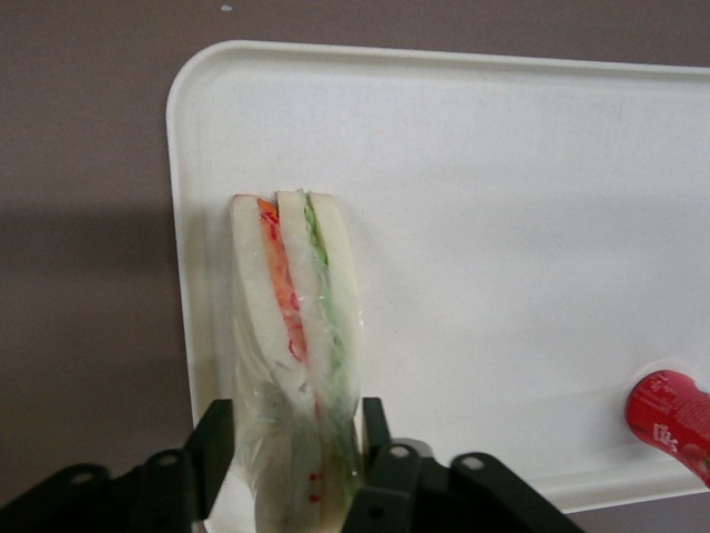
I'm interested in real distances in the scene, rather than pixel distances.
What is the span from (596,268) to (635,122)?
0.276ft

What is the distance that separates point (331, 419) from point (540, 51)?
0.695 ft

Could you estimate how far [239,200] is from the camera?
20.0 cm

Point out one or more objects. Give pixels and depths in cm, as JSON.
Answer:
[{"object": "sandwich", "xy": [294, 288], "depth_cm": 15.9}, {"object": "cream tray", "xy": [499, 222], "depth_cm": 23.8}]

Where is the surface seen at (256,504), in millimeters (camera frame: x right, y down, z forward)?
(-35, 80, 147)

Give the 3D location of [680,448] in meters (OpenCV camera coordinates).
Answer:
(0.183, 0.100, 0.243)

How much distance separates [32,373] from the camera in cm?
21.0

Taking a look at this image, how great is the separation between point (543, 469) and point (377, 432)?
20.2 centimetres

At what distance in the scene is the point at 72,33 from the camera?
186 millimetres

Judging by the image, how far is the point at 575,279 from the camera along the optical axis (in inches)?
9.98

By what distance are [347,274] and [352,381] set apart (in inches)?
1.68

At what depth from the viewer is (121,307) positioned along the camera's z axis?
212 millimetres

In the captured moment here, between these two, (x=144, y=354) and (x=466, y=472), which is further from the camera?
(x=144, y=354)

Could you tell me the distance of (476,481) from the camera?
0.10 m

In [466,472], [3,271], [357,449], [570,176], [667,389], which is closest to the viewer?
[466,472]

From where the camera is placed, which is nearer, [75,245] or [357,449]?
[357,449]

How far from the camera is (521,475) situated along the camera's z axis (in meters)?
0.28

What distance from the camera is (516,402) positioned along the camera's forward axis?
0.863 feet
